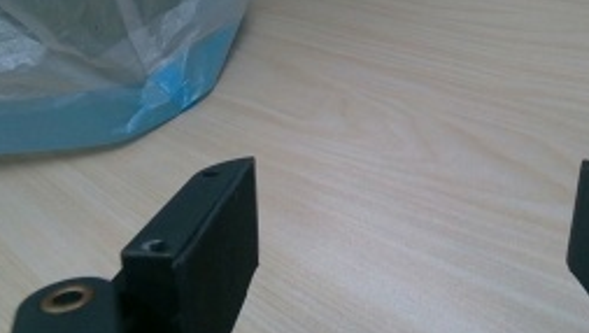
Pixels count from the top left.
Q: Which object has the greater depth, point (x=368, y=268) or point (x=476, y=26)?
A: Point (x=476, y=26).
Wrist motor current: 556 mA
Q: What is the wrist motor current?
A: 556 mA
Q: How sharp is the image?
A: Slightly soft and grainy.
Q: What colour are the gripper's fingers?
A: The gripper's fingers are black.
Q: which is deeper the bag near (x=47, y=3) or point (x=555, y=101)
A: The bag near (x=47, y=3).
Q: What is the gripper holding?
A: The gripper isn't holding anything.
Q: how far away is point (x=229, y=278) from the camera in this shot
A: 3.3 in.
